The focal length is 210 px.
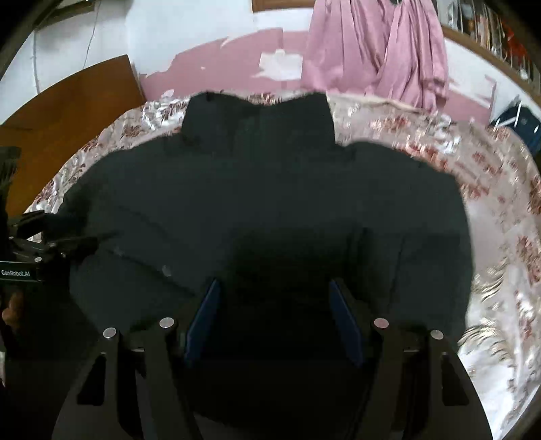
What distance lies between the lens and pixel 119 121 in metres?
0.778

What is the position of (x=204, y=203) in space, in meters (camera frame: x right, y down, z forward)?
(-0.058, -0.021, 0.171)

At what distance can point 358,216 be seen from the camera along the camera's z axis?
0.142 metres

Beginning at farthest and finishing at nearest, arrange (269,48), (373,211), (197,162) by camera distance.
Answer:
(269,48) → (197,162) → (373,211)

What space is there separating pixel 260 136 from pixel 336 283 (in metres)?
0.203

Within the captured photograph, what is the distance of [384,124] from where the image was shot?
1.612 ft

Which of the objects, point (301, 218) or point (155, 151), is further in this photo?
point (155, 151)

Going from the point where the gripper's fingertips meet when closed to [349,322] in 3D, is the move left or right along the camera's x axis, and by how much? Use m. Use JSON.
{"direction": "right", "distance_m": 0.034}

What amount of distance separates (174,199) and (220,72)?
1031 mm

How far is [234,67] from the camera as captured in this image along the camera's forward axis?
31.39 inches

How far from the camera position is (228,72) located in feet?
2.712

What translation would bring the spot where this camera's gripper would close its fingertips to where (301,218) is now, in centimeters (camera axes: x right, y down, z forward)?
(2.1, -4.3, 2.1)

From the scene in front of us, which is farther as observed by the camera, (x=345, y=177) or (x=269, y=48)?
(x=269, y=48)

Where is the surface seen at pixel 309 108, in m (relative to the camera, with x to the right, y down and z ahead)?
(0.048, -0.153, 0.231)

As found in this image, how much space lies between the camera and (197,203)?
0.564 ft

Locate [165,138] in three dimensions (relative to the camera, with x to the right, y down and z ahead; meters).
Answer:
(-0.180, -0.151, 0.296)

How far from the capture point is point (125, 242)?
15.2 cm

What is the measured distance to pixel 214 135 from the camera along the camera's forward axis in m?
0.256

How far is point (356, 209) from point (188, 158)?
7.71 inches

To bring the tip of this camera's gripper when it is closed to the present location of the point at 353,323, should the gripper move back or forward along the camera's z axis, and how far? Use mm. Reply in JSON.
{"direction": "back", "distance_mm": 51}

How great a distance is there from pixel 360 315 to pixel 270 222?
9.3 cm

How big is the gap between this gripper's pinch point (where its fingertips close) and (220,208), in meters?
0.077

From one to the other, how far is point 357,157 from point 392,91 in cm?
77.6

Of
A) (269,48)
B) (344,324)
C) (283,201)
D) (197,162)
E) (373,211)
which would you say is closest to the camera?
(344,324)

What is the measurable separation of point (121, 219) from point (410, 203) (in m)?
0.265

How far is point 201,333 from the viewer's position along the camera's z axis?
80 millimetres

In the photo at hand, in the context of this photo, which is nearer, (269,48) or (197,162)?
(197,162)
